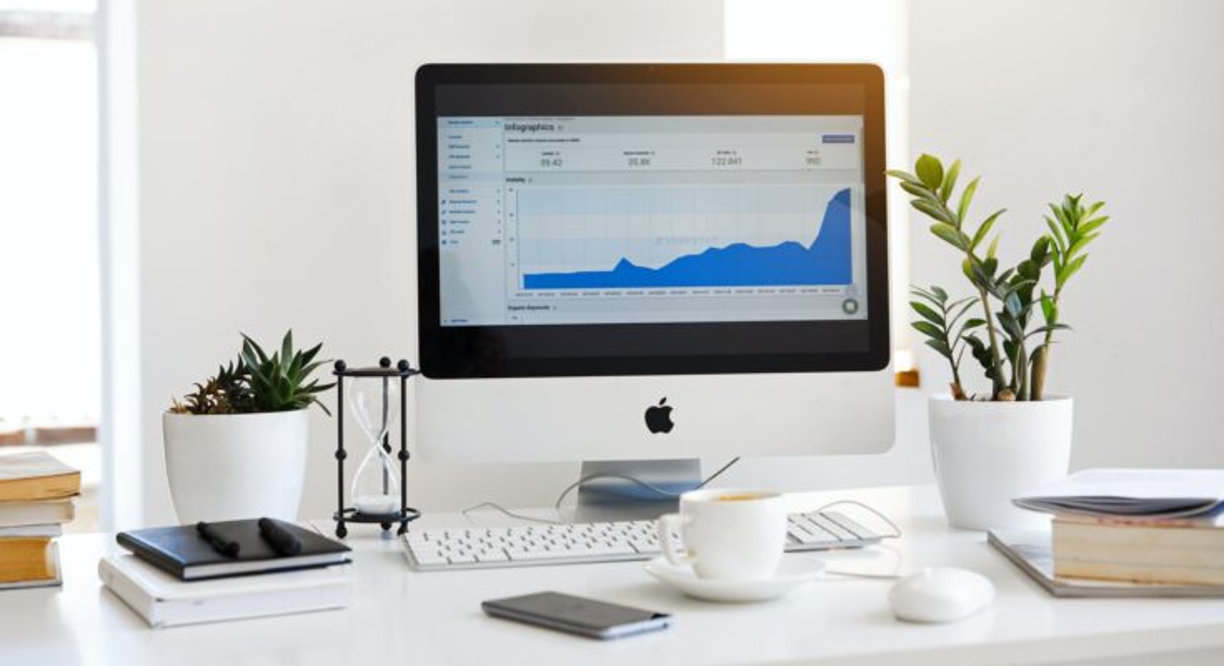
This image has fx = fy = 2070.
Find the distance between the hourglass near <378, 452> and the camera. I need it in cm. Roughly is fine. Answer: 204 cm
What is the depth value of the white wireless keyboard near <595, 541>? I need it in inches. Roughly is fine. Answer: 74 in
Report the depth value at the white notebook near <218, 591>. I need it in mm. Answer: 1626 mm
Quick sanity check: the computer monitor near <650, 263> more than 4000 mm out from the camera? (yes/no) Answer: No
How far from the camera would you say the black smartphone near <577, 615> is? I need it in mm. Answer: 1607 mm
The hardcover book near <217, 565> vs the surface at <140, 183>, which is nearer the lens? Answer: The hardcover book near <217, 565>
